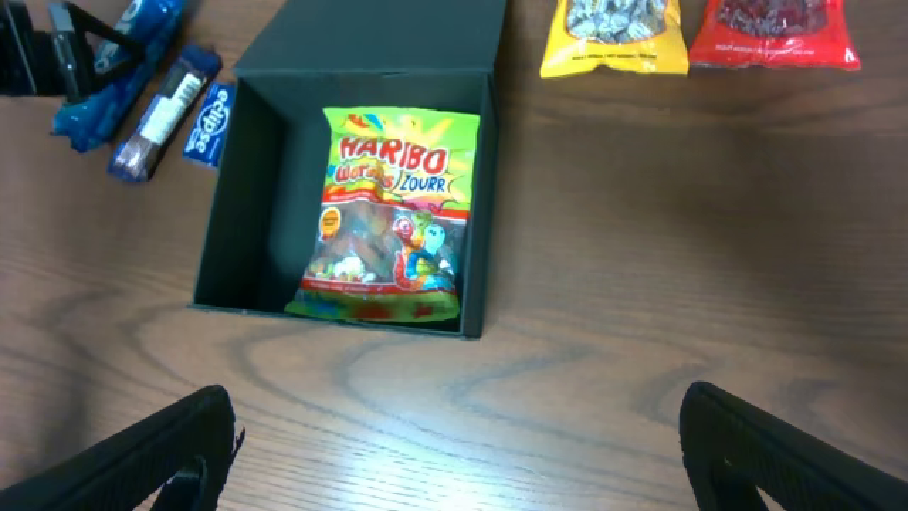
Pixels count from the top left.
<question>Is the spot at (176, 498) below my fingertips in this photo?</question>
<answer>Yes</answer>
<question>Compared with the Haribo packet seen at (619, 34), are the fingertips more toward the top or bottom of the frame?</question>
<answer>Bottom</answer>
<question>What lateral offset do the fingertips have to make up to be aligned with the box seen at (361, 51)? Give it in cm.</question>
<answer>Left 6.8 centimetres</answer>
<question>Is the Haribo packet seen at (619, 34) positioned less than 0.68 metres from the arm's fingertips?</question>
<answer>Yes</answer>
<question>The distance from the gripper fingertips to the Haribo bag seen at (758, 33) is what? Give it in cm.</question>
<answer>About 38.7 centimetres</answer>
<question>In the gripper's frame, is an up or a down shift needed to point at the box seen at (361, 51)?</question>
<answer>Up</answer>
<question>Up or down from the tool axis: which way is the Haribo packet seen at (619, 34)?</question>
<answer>Up</answer>
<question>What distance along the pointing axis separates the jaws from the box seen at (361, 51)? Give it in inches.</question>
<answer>About 11.8 inches</answer>
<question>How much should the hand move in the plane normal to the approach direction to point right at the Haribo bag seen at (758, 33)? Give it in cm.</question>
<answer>Right 22.6 centimetres; up 7.9 centimetres</answer>
